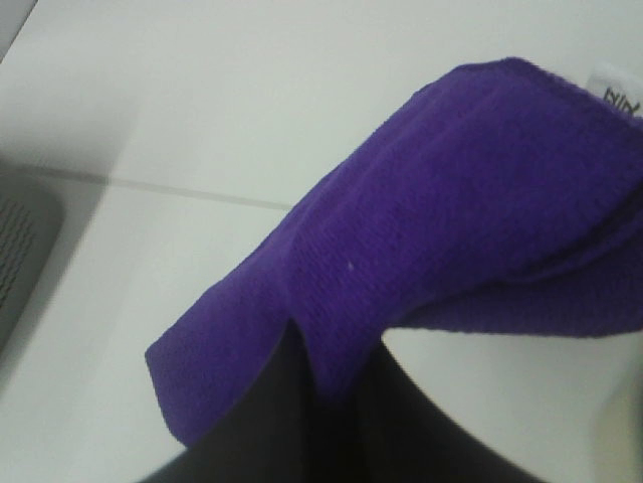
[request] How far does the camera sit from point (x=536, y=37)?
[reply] 20.3 in
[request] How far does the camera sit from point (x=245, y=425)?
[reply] 2.9 in
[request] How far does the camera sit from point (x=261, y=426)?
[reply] 2.9 in
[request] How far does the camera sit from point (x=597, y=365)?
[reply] 16.6 in
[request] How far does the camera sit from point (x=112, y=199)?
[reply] 19.9 in
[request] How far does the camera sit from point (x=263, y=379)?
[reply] 3.5 in
